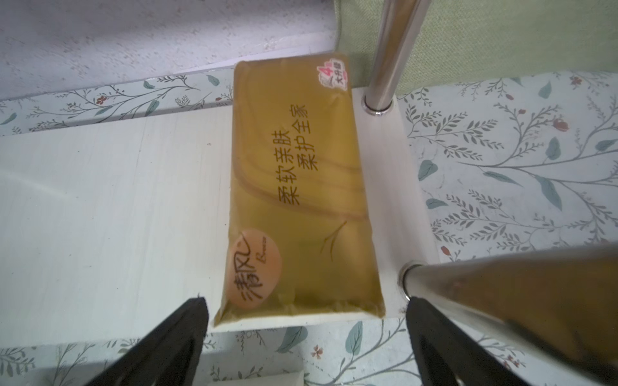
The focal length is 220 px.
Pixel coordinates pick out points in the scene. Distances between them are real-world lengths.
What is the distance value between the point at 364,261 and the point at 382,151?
12.6 cm

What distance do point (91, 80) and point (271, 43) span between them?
0.324 metres

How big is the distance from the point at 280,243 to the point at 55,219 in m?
0.255

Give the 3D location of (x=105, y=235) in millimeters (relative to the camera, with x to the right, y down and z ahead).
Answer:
(-184, 39, 197)

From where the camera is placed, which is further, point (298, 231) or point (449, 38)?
point (449, 38)

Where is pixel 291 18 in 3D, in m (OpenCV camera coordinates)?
(-0.023, -0.243, 0.329)

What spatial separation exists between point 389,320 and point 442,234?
0.103 meters

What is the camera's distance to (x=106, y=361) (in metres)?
0.223

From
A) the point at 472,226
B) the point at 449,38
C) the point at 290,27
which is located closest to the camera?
the point at 449,38

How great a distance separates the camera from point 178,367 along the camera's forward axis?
8.0cm

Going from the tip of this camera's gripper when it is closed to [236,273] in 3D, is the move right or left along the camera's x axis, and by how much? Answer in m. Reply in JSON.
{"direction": "left", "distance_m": 0.032}

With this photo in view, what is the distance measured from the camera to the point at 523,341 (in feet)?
0.233

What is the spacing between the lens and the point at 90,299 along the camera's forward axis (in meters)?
0.179

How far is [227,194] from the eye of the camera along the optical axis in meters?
0.201

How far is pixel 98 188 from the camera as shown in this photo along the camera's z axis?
8.44 inches

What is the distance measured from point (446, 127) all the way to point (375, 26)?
5.92 inches

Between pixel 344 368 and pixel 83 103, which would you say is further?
pixel 83 103

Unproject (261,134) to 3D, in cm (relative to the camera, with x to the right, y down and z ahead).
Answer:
(-2.5, -2.9, 12.2)

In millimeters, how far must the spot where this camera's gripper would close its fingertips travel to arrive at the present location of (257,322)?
23

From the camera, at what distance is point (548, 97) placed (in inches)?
10.95

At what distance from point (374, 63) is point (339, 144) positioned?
0.103m

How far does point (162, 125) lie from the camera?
0.761 feet

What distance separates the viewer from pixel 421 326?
0.283 ft

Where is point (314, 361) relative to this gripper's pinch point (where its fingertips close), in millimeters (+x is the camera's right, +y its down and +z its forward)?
(8, 104, 113)

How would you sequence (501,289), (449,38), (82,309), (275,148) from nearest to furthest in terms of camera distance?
(501,289) → (275,148) → (82,309) → (449,38)

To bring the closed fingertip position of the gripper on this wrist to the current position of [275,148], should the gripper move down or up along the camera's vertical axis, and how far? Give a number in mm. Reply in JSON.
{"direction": "up", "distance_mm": 71}

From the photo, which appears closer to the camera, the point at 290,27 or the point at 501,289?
the point at 501,289
